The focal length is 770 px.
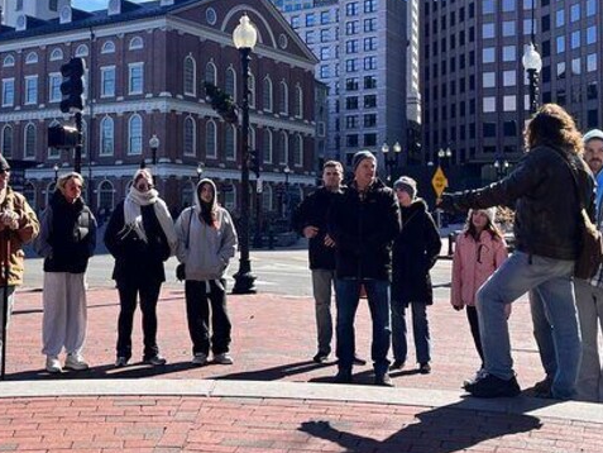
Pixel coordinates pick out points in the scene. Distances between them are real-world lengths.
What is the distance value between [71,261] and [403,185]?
3.25 metres

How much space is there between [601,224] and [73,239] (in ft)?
14.6

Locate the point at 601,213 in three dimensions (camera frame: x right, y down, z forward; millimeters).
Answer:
(2146, -97, 5644)

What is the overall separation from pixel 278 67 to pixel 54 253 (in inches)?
2465

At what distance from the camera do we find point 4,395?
5.33 metres

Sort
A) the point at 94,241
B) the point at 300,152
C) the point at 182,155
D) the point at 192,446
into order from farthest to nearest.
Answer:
the point at 300,152, the point at 182,155, the point at 94,241, the point at 192,446

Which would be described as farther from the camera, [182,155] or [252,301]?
[182,155]

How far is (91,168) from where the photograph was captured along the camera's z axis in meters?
58.6

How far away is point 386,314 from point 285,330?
3374 millimetres

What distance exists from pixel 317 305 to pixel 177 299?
19.3 ft

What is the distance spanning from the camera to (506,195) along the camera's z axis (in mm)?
5141

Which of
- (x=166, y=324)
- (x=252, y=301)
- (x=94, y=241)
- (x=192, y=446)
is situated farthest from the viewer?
(x=252, y=301)

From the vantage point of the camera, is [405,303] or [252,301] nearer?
[405,303]

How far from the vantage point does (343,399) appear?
17.4 feet

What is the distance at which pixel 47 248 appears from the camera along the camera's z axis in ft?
22.8

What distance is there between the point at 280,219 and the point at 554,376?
134 ft

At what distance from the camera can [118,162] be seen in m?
59.5

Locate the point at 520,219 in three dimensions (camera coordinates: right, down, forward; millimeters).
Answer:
(1469, -48, 5264)

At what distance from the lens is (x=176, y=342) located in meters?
8.68

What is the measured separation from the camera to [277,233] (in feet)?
124

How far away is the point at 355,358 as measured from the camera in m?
7.58

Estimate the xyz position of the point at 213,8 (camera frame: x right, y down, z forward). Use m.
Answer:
(-7.17, -17.63, 61.44)

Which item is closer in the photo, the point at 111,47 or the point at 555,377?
the point at 555,377
